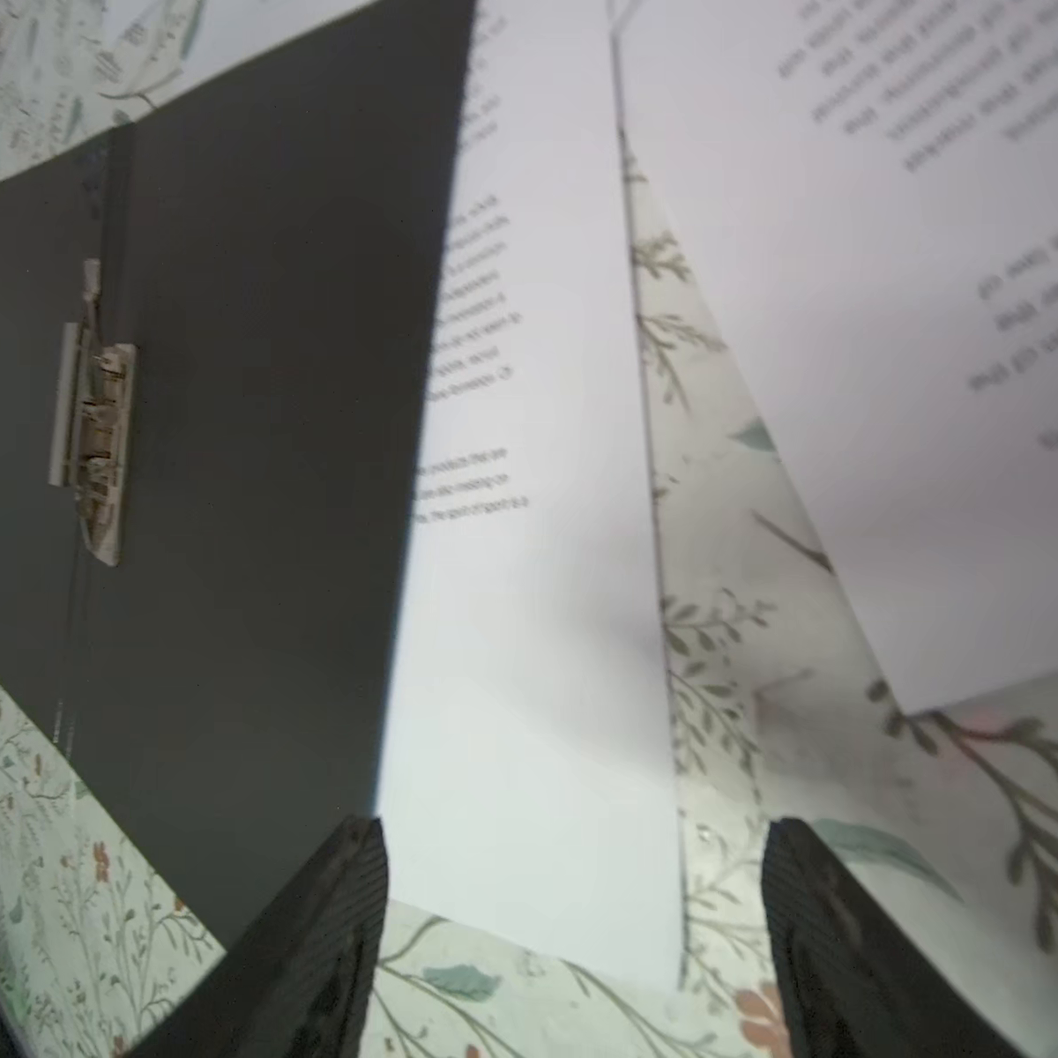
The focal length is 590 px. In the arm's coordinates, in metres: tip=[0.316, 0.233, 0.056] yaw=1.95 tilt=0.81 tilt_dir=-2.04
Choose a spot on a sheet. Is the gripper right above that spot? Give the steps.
Sheet: at (1054, 233)
Where the gripper would land: (672, 785)
Offset right in the picture ≈ 0.070 m
Offset up in the picture ≈ 0.091 m
Picture right, in the arm's axes = (cos(yaw), sin(yaw)) = (cos(1.95), sin(1.95)) = (-0.370, 0.929)
Picture up, in the arm's axes = (-sin(yaw), cos(yaw)) = (-0.929, -0.370)
Move = offset right × picture right + offset up × picture up = 0.070 × (-0.370, 0.929) + 0.091 × (-0.929, -0.370) = (-0.110, 0.031) m
New position = tip + move = (0.316, 0.233) + (-0.110, 0.031) = (0.206, 0.264) m
Distance to move = √((-0.110)² + 0.031²) = 0.114 m
Lined up (within 0.02 m)? 0.114 ≥ 0.02, so no
